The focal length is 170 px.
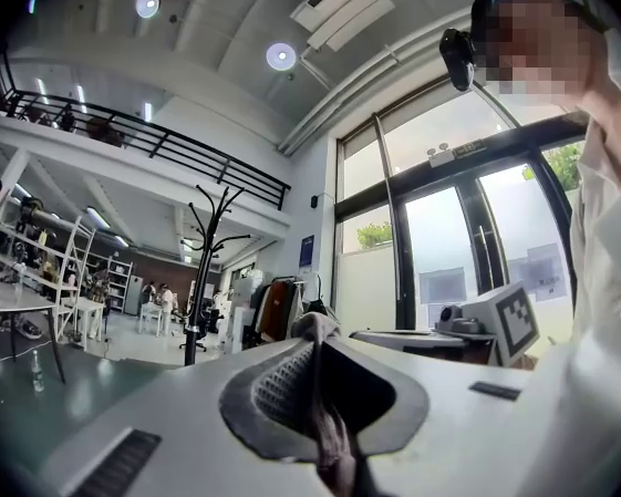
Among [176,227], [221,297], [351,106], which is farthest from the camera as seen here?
[221,297]

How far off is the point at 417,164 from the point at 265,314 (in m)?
2.499

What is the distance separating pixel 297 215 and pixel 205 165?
1.844 metres

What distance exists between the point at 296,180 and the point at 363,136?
62.44 inches

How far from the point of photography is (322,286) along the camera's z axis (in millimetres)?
2079

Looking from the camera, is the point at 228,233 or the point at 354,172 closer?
the point at 354,172

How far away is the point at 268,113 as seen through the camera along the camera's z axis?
3.482m

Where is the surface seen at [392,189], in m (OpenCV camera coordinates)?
(0.968, -0.705, 1.802)

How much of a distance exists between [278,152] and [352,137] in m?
1.769

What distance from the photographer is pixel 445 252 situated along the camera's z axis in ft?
4.061

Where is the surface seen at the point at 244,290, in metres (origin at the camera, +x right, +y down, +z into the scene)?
(-1.181, 0.741, 2.792)

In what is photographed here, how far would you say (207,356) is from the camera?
2.786m

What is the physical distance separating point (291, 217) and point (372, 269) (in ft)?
5.771

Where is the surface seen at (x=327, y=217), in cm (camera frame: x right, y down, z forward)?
(23.9, -45.0, 237.6)

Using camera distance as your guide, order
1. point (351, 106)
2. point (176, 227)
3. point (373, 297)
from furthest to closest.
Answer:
point (176, 227) > point (351, 106) > point (373, 297)

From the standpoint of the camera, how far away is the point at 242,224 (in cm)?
258.1

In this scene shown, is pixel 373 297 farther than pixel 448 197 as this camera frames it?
Yes

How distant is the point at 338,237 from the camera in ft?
7.813

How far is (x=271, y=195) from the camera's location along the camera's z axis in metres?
3.242

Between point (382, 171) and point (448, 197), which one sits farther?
point (382, 171)

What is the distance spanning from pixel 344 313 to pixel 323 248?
895mm

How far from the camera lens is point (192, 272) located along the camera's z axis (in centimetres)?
571.4

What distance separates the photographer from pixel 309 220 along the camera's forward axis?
254.5cm
